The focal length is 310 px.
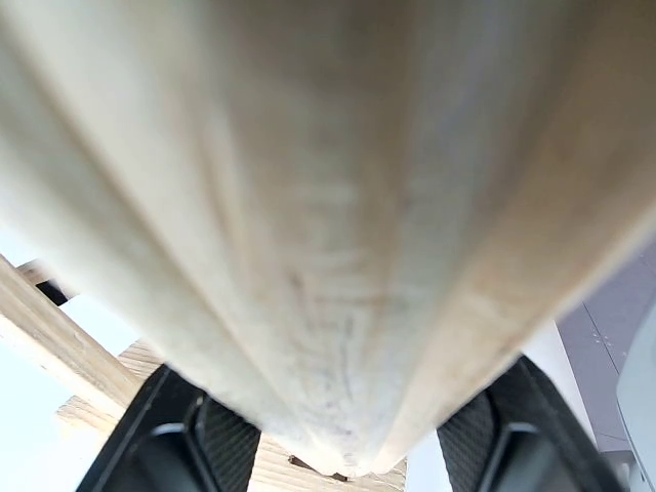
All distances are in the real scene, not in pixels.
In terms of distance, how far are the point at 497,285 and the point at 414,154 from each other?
0.071ft

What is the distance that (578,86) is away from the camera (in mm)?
36

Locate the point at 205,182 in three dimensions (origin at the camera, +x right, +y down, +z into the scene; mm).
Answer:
(-16, -10, 37)

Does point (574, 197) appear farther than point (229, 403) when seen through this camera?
No

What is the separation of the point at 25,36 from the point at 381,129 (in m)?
0.050

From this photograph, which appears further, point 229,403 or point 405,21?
point 229,403

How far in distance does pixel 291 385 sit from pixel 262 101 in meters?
0.046

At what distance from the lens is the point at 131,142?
3.8 centimetres

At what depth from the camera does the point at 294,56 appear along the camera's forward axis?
0.034 metres

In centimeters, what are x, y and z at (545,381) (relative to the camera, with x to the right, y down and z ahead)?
(3.6, 2.0, 5.4)

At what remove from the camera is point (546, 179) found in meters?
0.037

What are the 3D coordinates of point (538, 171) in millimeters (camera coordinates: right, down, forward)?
(24, -11, 37)

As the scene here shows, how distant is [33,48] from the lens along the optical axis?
0.132 feet

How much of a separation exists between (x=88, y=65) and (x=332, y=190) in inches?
1.34

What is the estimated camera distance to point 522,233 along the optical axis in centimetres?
3.9

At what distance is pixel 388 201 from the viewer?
3.6 centimetres

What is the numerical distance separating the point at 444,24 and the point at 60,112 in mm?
48

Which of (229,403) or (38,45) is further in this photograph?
(229,403)

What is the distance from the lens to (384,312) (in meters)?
0.045

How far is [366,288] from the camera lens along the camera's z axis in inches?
1.69
